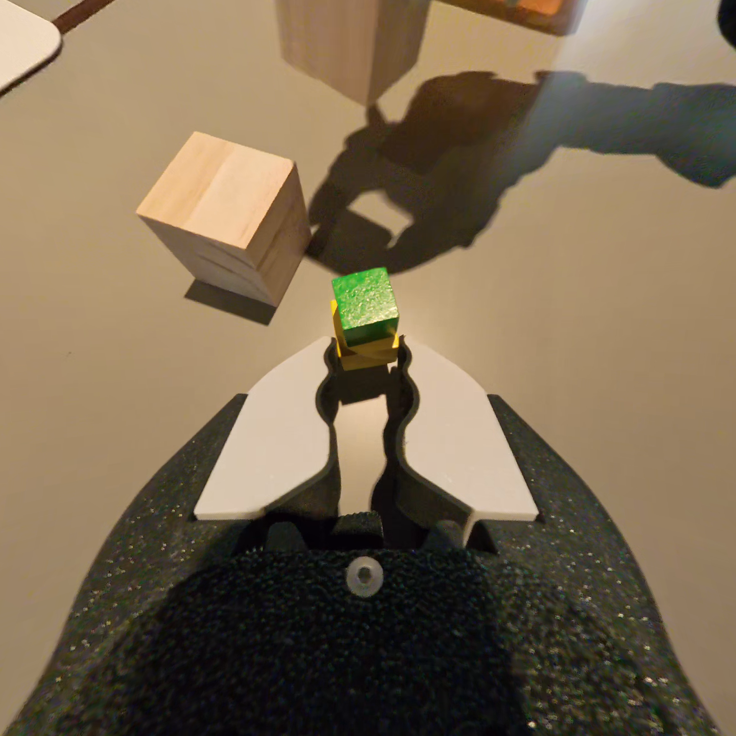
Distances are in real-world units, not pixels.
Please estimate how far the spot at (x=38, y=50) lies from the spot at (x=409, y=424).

37.4 centimeters.

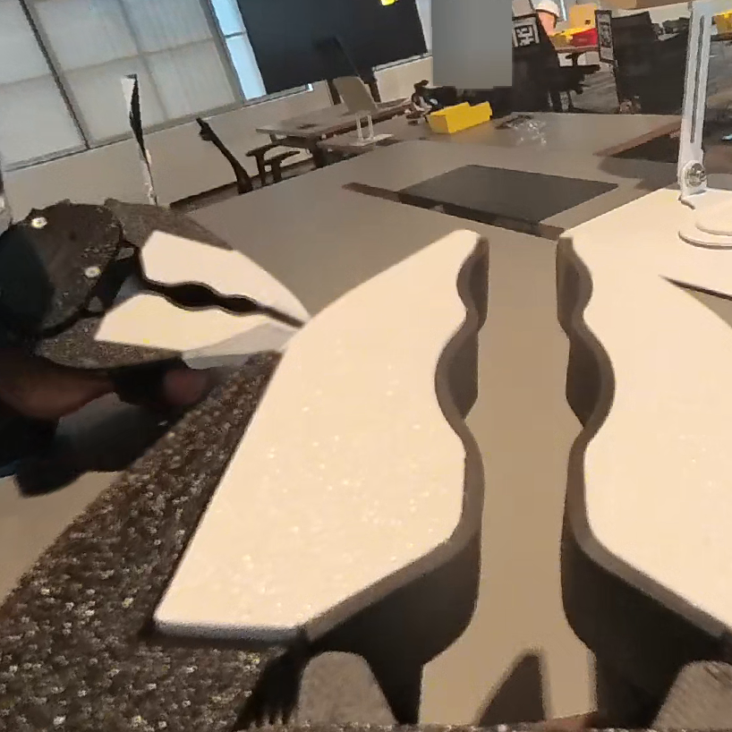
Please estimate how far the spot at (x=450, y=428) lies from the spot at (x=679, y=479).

2.6 centimeters.

